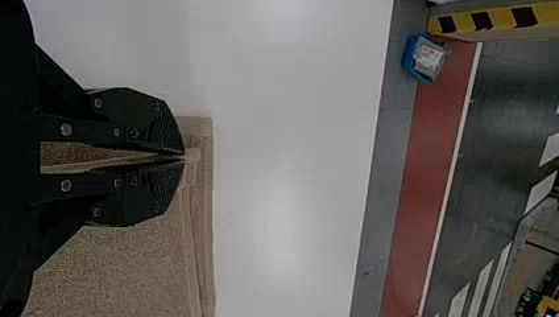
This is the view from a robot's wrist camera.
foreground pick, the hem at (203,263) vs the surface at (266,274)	The hem at (203,263).
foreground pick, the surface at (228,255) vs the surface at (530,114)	The surface at (228,255).
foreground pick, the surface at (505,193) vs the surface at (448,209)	The surface at (448,209).
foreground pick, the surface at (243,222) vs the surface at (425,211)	The surface at (243,222).
